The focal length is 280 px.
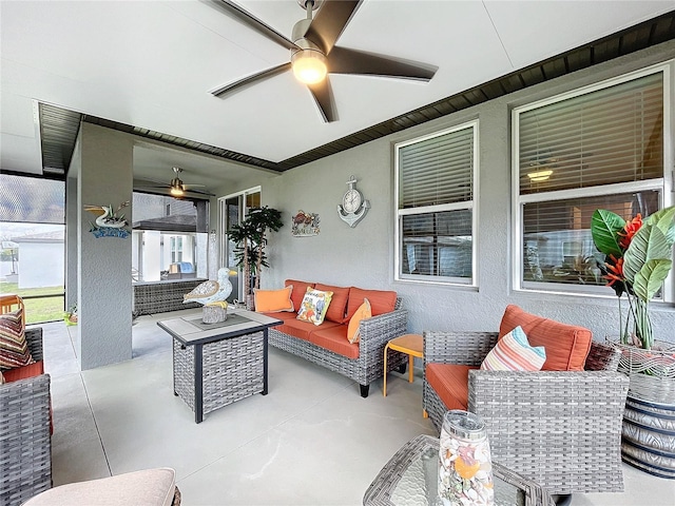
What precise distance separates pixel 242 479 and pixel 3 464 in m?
1.11

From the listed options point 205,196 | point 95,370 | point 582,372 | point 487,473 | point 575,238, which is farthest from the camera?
point 205,196

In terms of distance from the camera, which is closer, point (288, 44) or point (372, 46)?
point (288, 44)

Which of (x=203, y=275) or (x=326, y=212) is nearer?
(x=326, y=212)

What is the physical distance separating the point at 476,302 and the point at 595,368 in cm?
126

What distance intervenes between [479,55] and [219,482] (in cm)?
344

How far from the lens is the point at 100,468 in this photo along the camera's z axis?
1.80 metres

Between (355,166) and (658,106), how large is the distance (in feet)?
9.42

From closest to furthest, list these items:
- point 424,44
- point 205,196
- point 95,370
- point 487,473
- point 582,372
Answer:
point 487,473 < point 582,372 < point 424,44 < point 95,370 < point 205,196

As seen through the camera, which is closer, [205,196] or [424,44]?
[424,44]

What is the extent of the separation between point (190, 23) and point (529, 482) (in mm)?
2975

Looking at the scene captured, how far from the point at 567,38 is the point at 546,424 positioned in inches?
100

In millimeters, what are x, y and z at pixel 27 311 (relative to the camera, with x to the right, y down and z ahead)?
(-5877, 1111, 5402)

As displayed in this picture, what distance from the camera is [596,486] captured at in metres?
1.47

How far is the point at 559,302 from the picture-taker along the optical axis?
2445 millimetres

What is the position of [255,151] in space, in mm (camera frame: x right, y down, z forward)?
(-1253, -1561, 4363)

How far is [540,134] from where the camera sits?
265 centimetres

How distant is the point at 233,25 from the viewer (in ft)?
6.19

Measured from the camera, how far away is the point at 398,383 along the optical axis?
9.79ft

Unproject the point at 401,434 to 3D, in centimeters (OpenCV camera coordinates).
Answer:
(48, 136, 213)

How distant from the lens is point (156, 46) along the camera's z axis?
6.82ft

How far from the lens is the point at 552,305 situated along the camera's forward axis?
248 cm

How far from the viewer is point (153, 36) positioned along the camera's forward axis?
6.48 feet
